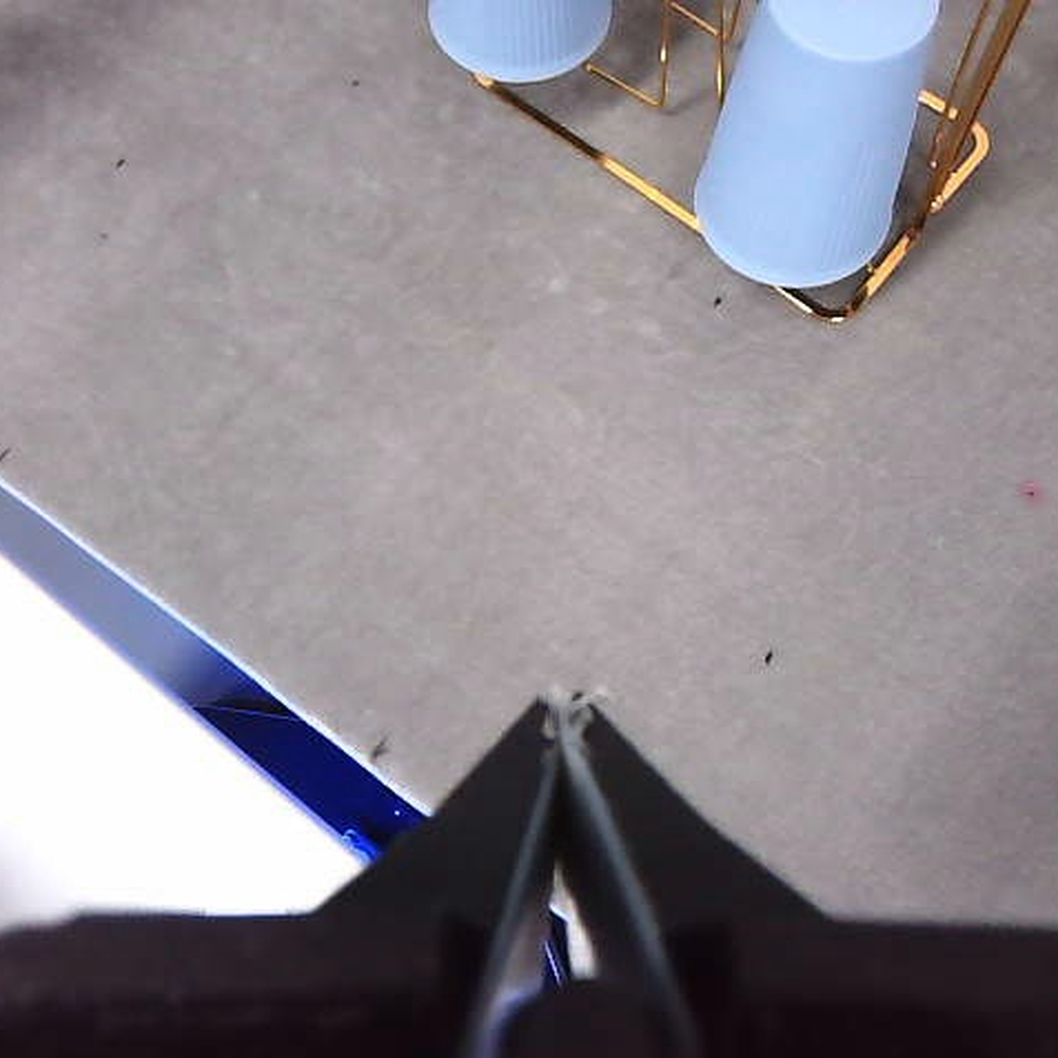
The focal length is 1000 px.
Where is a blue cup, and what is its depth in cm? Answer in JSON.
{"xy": [799, 182], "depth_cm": 36.5}
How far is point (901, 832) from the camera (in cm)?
38.7
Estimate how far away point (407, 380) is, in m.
0.452
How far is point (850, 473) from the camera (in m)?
0.431
